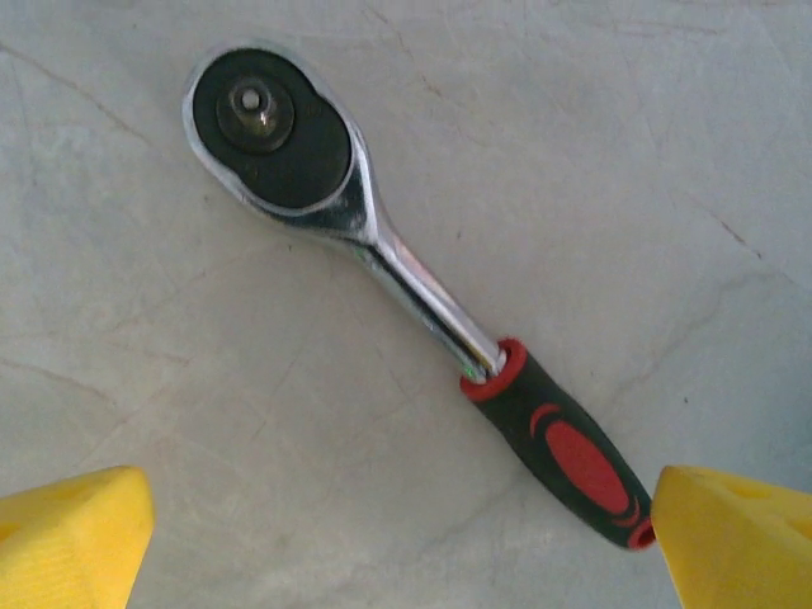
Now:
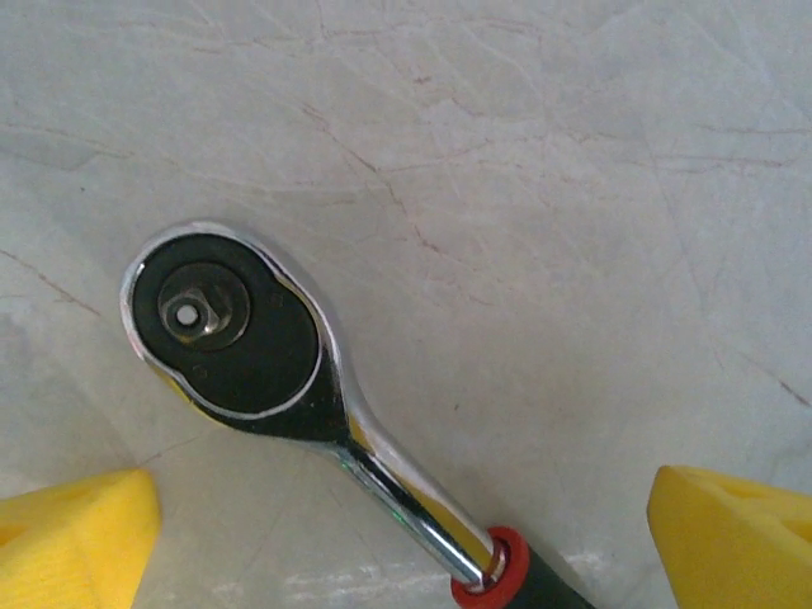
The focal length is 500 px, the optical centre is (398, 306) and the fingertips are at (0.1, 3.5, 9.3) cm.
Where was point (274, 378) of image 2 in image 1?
[313, 179]
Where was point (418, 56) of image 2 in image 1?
out of view
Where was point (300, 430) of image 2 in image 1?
[335, 226]
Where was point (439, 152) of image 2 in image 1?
[440, 8]
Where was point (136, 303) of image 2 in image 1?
[196, 106]
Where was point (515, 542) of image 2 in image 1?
[512, 346]
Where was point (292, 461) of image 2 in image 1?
[320, 281]
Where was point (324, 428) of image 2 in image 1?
[354, 224]
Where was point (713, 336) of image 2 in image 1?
[667, 180]
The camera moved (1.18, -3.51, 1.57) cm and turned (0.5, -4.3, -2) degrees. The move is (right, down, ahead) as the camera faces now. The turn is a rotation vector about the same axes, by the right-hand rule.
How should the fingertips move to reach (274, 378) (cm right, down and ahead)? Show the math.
Match in image 1: (313, 179)
Lens distortion: small
Without the rotation = (313, 179) rotated by (-0.5, 4.3, 2) degrees = (356, 183)
Parallax in y = 183 − 378 = -195 px
Pixels from centre = 183 − 306 = -123 px
Depth = (focal length × move down − pixels from centre × move ahead) ÷ parallax = (500 × (-3.51) − (-123) × 1.57) ÷ (-195) = (-1755 − (-193.11)) ÷ (-195) = -1561.89 ÷ (-195) = 8.0 cm
Right of the camera = (x − centre x) × depth ÷ focal length = (274 − 398) × 8.0 ÷ 500 = -2.0 cm
Down from the camera = (y − centre y) × depth ÷ focal length = (378 − 306) × 8.0 ÷ 500 = 1.2 cm
From the fingertips = (right, down, depth) − fingertips = (-2.0, 1.2, 8.0) − (0.1, 3.5, 9.3) = (-2.1, -2.3, -1.3) cm
If I closed now, would that point be between the fingertips? no
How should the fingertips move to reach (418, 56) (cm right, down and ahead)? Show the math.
Match in image 1: out of view, so can't triangulate
Depth by eye ≈ 8.8 cm
Right of the camera = (x − centre x) × depth ÷ focal length = (418 − 398) × 8.8 ÷ 500 = 0.4 cm
Down from the camera = (y − centre y) × depth ÷ focal length = (56 − 306) × 8.8 ÷ 500 = -4.4 cm
From the fingertips = (right, down, depth) − fingertips = (0.4, -4.4, 8.8) − (0.1, 3.5, 9.3) = (0.3, -7.9, -0.5) cm
If I closed now, would that point be between the fingertips? no
